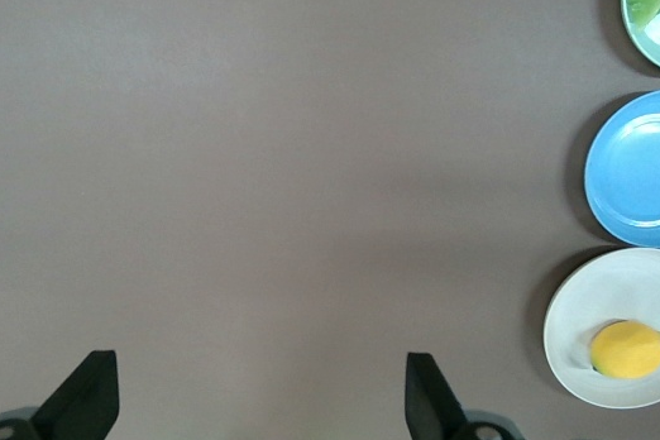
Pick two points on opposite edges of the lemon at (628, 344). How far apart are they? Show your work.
Actual size ≈ 7.0 cm
Edges: (628, 321), (628, 377)
Size in pixels = 377 - 321 = 56 px
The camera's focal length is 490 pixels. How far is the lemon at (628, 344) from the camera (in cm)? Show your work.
Depth = focal length · actual size / size in pixels = 490 · 7.0 / 56 = 61.2 cm
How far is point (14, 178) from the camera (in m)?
0.64
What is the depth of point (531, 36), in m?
0.59
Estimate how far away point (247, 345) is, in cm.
67.9
